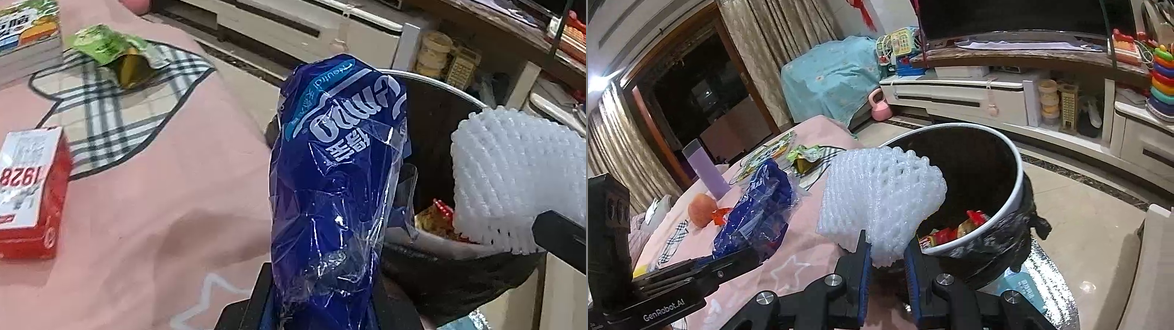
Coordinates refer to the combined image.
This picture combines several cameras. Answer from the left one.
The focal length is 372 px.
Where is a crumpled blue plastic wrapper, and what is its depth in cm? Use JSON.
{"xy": [337, 192], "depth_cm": 10.7}
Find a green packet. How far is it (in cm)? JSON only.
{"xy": [114, 51], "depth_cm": 26.9}
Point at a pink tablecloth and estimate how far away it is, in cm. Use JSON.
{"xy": [123, 265], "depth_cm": 18.1}
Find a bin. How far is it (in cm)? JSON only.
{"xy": [454, 277], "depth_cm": 19.3}
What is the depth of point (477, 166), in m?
0.165
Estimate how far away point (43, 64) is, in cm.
28.6
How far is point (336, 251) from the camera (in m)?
0.097
